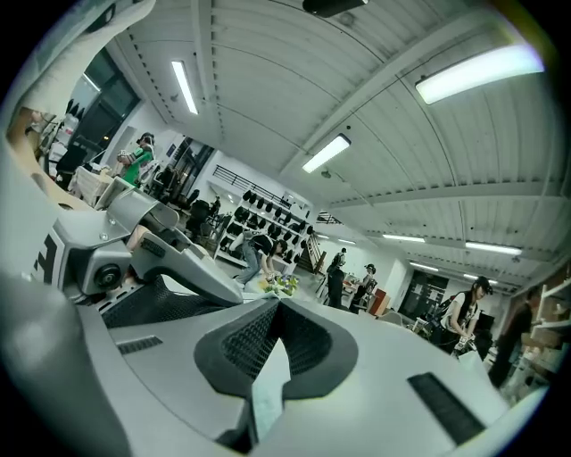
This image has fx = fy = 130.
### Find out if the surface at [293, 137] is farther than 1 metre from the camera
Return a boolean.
true

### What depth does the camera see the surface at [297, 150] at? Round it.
2.5 metres

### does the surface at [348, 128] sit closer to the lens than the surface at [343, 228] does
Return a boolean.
true

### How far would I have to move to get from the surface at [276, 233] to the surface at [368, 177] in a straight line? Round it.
2.4 metres

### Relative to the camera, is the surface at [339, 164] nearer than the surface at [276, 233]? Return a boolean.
true

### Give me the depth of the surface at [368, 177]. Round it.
2.3 metres

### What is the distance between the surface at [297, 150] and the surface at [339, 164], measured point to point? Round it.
0.9 metres

